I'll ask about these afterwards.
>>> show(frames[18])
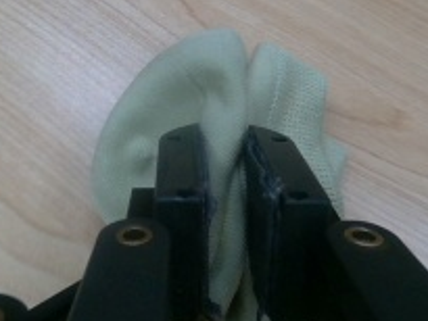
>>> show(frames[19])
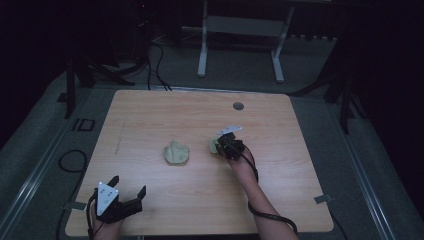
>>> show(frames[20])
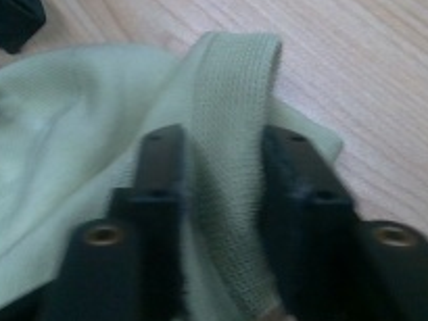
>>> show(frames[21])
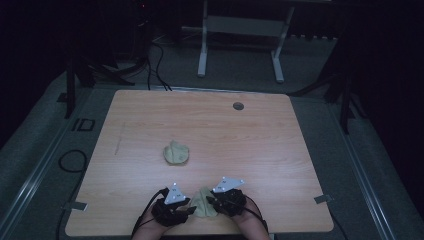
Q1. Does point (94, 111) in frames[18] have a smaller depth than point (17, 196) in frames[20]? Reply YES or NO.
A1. NO

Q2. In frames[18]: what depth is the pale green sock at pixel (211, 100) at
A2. 9.3 centimeters

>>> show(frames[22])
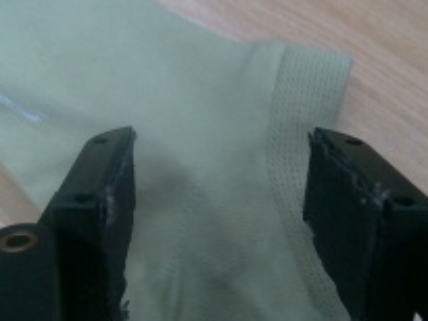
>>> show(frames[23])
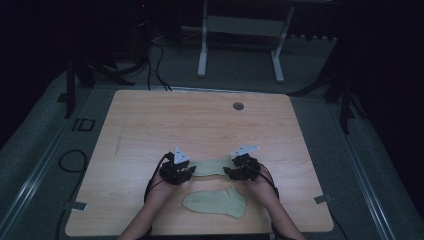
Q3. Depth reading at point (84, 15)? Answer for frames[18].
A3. 16.0 centimeters

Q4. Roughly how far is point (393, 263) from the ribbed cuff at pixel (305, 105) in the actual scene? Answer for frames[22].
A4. 6.0 centimeters

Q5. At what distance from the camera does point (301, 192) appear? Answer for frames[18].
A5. 6.8 centimeters

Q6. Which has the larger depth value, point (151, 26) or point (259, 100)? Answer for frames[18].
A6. point (151, 26)

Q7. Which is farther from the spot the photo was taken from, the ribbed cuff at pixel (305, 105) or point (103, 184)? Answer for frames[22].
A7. the ribbed cuff at pixel (305, 105)

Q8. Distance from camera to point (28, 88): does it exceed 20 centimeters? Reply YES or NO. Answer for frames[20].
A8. NO

